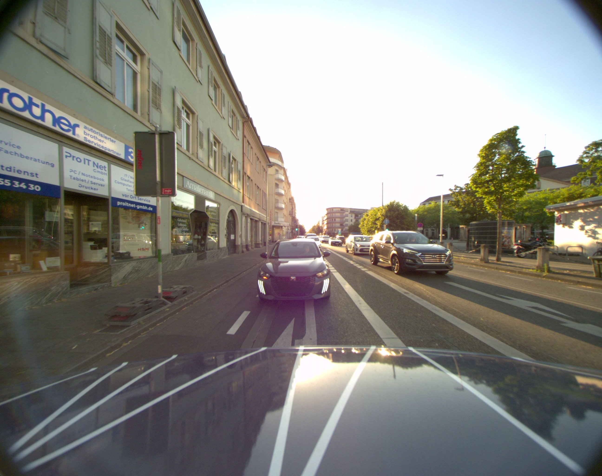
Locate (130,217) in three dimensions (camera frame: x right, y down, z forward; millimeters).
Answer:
(-5566, -749, 6865)

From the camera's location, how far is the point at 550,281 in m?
8.01

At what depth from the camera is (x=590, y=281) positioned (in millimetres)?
7646

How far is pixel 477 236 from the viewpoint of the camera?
18.0 metres

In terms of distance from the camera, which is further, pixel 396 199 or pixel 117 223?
pixel 396 199

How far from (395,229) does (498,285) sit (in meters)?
27.4

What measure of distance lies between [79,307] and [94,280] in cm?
120

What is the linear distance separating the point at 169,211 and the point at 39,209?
395cm

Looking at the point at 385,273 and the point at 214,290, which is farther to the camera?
the point at 385,273

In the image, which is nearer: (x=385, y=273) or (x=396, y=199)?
(x=385, y=273)

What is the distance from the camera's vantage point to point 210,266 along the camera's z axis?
10.5m

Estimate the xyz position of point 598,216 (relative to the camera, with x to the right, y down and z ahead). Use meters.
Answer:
(19.53, -1.54, 13.95)

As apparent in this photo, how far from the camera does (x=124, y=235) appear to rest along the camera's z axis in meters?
6.78

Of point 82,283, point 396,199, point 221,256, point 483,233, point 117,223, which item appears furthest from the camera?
point 396,199

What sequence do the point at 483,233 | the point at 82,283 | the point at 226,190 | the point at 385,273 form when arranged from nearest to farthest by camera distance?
the point at 82,283 < the point at 385,273 < the point at 226,190 < the point at 483,233

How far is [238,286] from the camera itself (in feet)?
22.4

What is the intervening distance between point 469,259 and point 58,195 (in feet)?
63.5

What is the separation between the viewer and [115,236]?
22.1ft

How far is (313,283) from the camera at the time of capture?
4691 mm

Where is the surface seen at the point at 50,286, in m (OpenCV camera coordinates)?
(-4.97, 0.90, 4.18)

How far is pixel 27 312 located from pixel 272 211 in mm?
36310

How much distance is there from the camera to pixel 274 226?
150ft

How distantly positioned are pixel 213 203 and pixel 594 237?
24660 millimetres
